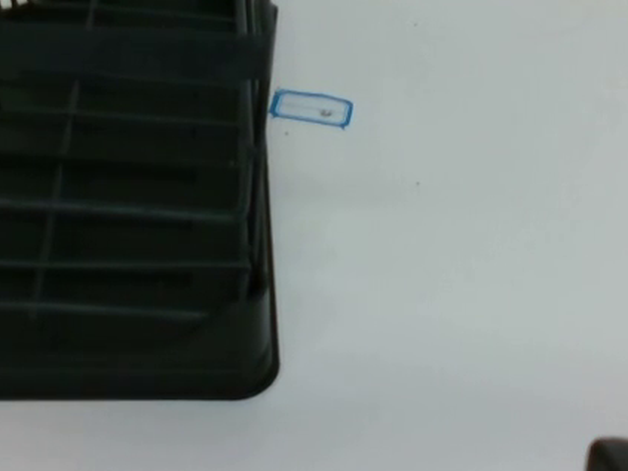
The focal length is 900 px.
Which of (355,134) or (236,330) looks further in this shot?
(355,134)

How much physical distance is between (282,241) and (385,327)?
5.4 cm

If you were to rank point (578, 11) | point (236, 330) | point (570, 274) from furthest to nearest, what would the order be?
point (578, 11)
point (570, 274)
point (236, 330)

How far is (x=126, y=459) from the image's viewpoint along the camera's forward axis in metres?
0.269

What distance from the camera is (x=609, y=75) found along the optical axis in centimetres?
46.5

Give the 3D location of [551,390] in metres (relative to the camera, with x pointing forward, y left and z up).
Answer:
(0.315, -0.082, -0.054)

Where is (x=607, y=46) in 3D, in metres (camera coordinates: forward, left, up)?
(0.485, -0.155, 0.099)

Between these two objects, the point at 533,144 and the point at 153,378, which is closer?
the point at 153,378

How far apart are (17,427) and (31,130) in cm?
13.2

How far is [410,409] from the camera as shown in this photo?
0.982 feet

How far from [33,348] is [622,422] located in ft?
0.643

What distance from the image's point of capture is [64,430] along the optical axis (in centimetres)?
27.2

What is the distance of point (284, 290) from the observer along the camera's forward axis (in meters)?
0.328

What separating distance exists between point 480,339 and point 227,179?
113mm

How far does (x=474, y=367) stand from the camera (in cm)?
31.6

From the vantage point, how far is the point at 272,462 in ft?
0.907

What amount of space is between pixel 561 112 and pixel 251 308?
0.226 meters

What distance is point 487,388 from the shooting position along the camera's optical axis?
31.0 cm

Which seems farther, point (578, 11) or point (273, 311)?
point (578, 11)

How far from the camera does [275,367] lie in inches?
11.85

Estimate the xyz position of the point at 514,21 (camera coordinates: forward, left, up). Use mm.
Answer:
(491, -107, 114)

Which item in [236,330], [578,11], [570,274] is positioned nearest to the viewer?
[236,330]

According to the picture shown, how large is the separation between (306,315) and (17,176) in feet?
0.397
